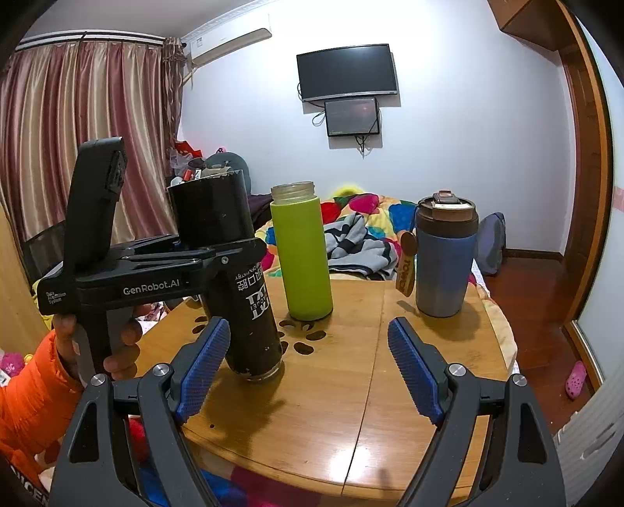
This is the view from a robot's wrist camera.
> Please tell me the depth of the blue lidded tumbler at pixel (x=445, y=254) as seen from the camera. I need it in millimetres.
242
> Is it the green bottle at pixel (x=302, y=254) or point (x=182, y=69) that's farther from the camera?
point (x=182, y=69)
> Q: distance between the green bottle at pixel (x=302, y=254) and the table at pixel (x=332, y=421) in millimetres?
191
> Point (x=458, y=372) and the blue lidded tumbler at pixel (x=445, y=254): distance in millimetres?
206
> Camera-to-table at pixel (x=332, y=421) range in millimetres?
180
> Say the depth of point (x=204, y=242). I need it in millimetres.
165
